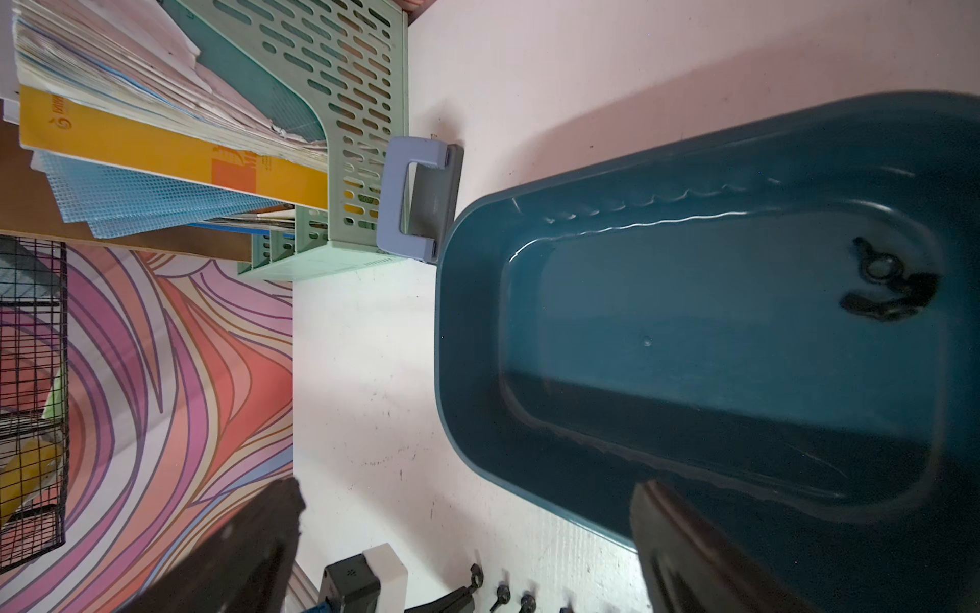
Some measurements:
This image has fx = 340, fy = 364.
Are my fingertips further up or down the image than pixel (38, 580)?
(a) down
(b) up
(b)

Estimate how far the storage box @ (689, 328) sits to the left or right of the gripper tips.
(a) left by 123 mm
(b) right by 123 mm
(b)

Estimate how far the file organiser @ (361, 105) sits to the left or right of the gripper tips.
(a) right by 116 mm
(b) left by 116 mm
(b)

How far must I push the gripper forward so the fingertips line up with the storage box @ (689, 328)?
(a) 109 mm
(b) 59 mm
(a)

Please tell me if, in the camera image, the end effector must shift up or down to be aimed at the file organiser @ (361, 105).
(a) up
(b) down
(a)

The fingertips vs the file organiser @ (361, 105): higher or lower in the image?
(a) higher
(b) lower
(b)

